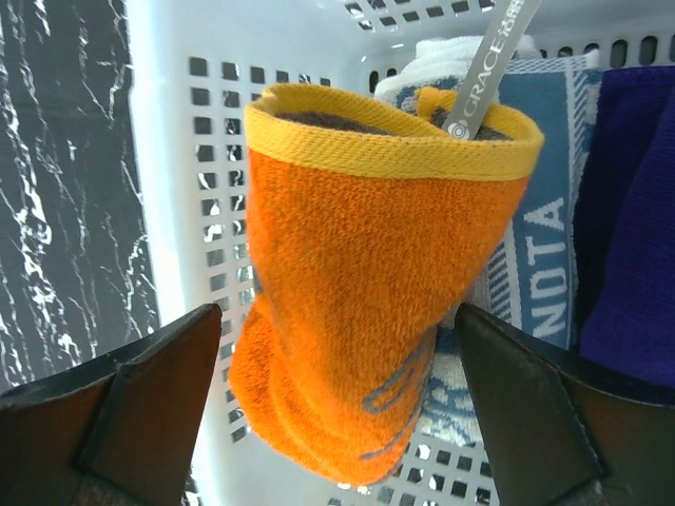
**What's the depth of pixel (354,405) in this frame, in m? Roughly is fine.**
0.13 metres

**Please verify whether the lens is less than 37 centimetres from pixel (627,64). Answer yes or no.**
yes

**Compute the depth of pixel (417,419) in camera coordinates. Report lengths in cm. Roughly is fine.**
16 centimetres

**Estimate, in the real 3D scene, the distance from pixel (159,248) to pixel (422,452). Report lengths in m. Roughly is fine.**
0.16 metres

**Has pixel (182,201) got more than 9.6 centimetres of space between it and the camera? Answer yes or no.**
yes

